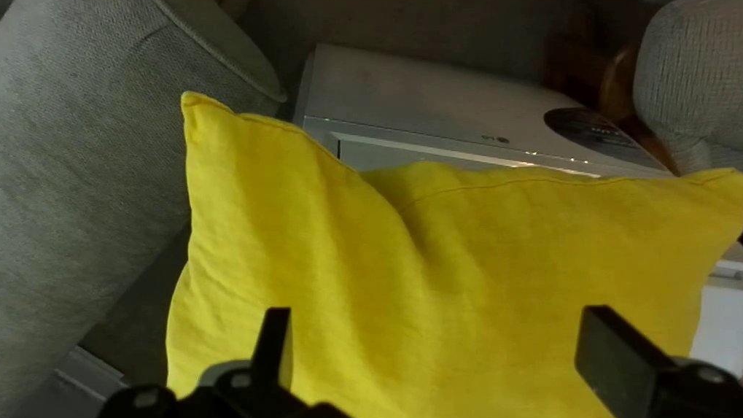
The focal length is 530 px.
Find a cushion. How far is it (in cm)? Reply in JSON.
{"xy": [452, 237], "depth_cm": 32.4}
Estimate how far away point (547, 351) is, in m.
0.328
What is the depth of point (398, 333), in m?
0.315
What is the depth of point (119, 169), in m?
0.542
